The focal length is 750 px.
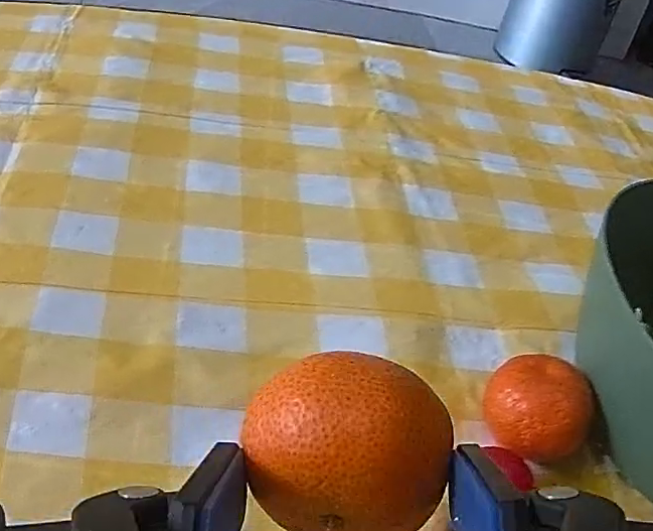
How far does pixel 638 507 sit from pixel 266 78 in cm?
35.7

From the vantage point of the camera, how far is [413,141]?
0.474 meters

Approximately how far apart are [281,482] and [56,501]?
137mm

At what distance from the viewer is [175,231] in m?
0.361

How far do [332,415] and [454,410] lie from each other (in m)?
0.184

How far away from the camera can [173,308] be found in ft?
1.055

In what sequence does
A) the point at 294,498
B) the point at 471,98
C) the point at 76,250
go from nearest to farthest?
the point at 294,498
the point at 76,250
the point at 471,98

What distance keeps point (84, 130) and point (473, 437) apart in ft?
0.877

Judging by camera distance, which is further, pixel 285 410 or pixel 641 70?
pixel 641 70

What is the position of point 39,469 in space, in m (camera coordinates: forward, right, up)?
(0.249, -0.103, -0.072)

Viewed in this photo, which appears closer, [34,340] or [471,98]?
[34,340]

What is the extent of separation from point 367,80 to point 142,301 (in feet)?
0.905

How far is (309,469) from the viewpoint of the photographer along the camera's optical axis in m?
0.138

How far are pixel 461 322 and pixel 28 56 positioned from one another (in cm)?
32.7

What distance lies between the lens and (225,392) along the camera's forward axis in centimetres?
29.5

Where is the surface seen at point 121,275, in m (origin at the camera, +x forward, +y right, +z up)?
(0.330, -0.092, -0.004)

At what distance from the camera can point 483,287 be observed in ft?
1.247

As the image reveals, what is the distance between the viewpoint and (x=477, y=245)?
0.409 m

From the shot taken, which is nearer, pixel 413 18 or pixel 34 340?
pixel 34 340

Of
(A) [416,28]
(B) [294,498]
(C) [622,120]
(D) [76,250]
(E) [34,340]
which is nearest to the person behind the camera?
(B) [294,498]

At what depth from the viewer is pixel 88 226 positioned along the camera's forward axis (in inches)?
13.75

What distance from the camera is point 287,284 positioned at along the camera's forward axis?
350mm

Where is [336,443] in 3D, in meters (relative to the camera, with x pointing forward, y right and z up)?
(0.138, 0.002, -0.033)
